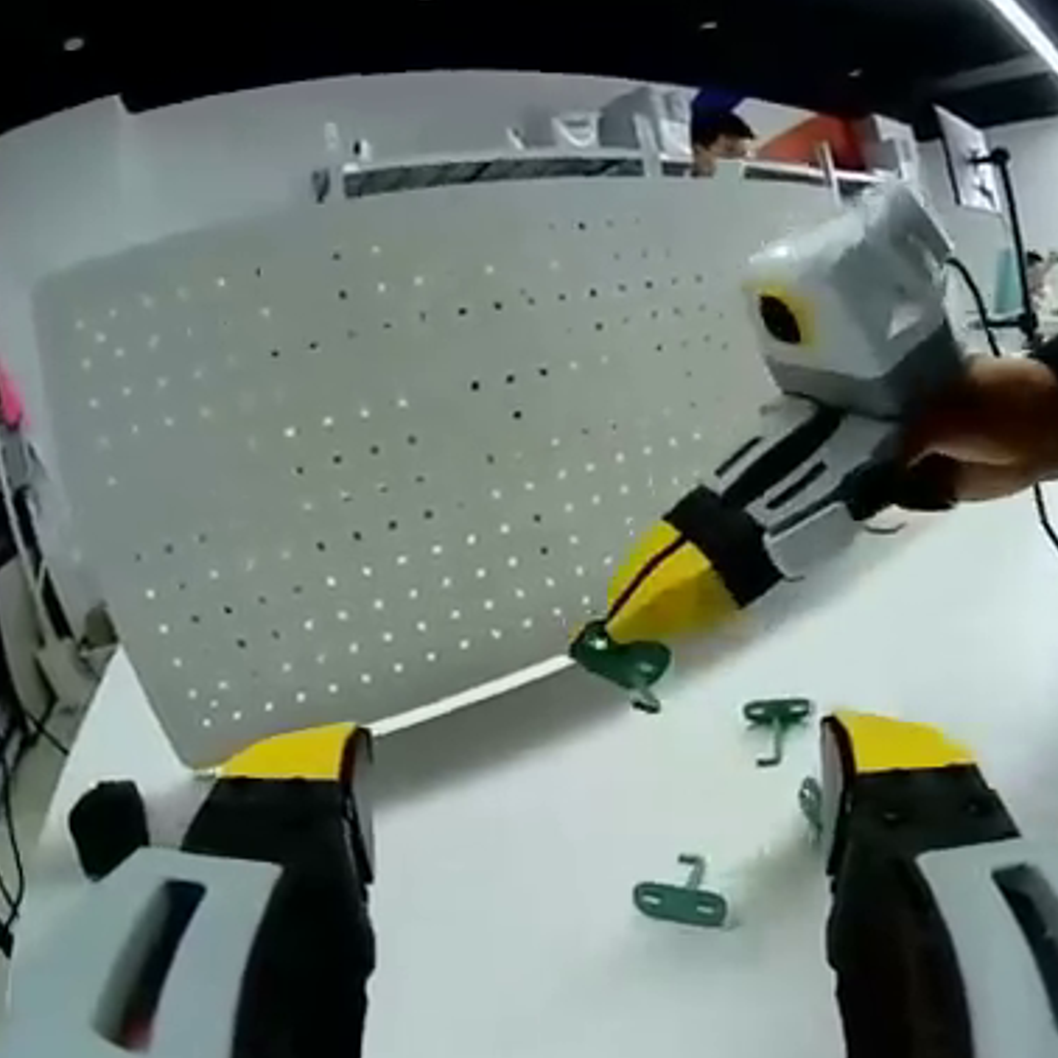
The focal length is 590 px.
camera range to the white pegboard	0.369 metres
